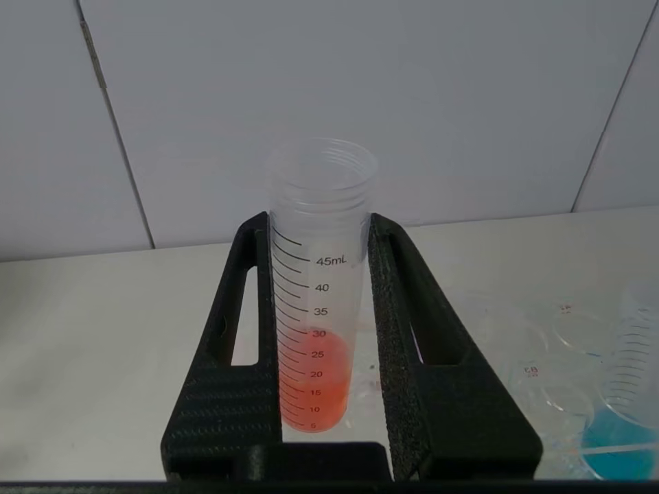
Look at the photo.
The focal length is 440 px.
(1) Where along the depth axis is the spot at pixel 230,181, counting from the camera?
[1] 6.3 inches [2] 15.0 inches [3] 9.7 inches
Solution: [2] 15.0 inches
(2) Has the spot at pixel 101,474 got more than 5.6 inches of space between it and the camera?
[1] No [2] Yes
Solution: [2] Yes
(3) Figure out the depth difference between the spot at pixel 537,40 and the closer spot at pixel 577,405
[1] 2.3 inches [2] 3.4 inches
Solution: [1] 2.3 inches
